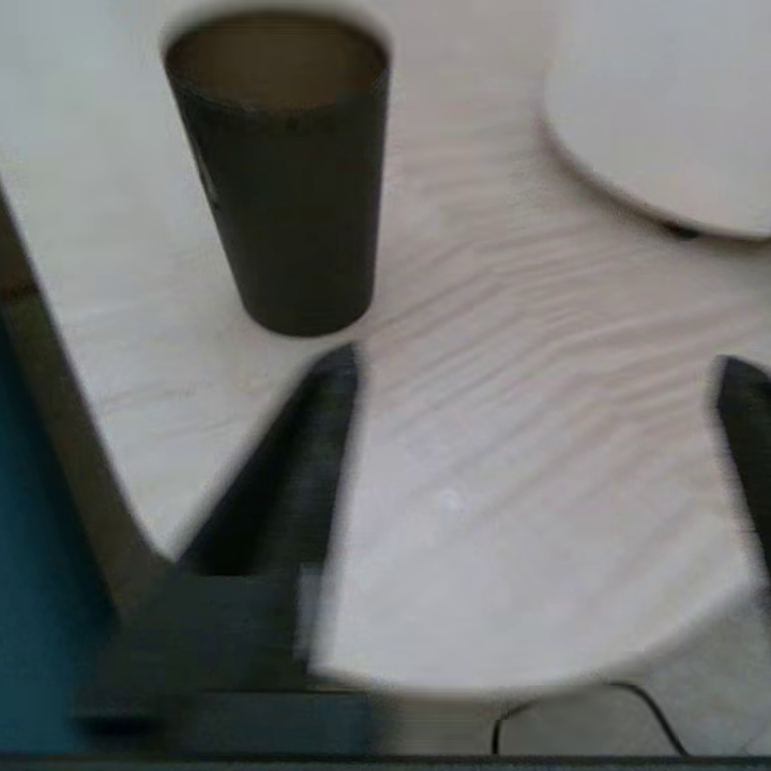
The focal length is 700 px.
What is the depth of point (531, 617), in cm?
25.1
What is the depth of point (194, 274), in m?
0.34
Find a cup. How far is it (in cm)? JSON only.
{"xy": [275, 71], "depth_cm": 28.0}
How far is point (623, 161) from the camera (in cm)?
36.3
